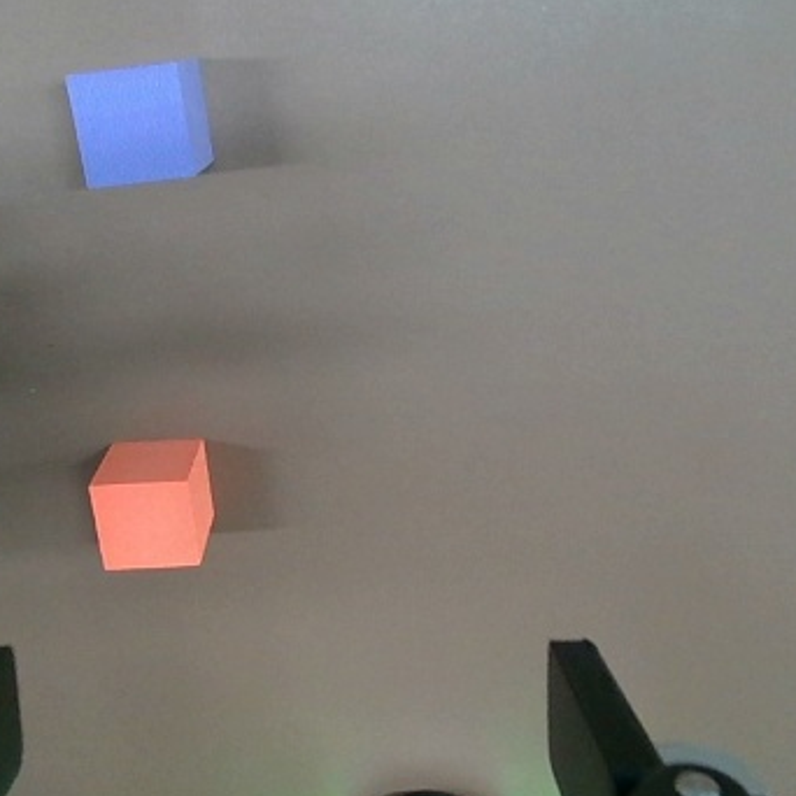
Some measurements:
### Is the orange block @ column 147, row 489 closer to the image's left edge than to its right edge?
yes

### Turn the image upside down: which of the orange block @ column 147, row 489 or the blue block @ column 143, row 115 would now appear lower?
the blue block

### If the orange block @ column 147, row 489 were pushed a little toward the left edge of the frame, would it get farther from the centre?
yes

